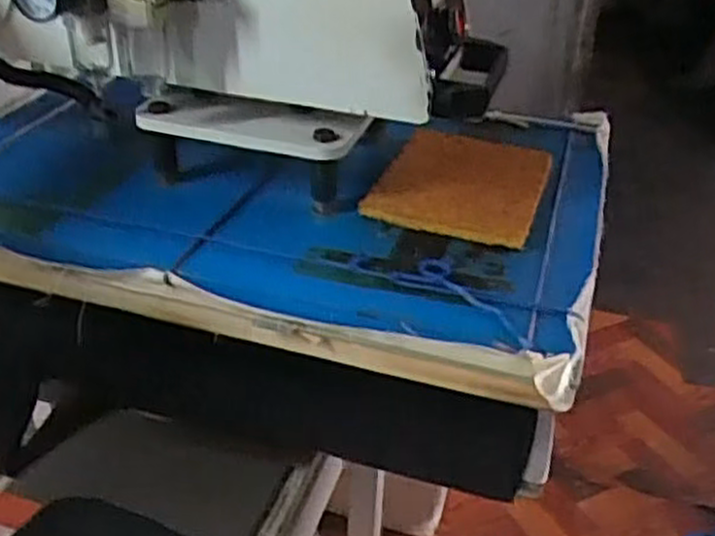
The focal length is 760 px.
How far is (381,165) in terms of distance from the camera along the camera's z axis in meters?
0.745

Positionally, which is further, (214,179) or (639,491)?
(639,491)

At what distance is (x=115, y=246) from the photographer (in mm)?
606

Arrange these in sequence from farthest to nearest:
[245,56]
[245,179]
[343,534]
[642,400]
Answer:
1. [642,400]
2. [343,534]
3. [245,179]
4. [245,56]

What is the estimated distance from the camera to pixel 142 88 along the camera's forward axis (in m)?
0.621

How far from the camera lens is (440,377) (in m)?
0.548

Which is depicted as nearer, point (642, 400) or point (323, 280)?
point (323, 280)

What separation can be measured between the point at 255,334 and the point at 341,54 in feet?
0.730

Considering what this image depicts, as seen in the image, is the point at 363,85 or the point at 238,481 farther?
the point at 238,481

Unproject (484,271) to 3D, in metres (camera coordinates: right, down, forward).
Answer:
(0.097, 0.003, 0.585)

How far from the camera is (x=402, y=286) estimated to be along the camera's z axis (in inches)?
22.12

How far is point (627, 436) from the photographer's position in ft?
6.430

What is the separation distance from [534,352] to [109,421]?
0.404 metres

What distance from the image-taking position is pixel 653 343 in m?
2.325

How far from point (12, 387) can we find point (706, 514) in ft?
5.225

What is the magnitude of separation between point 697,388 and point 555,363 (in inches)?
72.14

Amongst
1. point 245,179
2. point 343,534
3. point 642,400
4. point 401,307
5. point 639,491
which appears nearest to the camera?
point 401,307

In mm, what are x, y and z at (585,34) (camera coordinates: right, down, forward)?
(515, -528, 1726)

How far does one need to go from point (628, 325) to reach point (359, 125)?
1987mm

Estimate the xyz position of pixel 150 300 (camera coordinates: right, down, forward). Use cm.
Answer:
(-16.2, 2.5, 59.7)

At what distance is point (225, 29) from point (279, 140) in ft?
0.309

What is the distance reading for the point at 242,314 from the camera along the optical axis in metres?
0.570

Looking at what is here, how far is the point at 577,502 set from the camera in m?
1.744
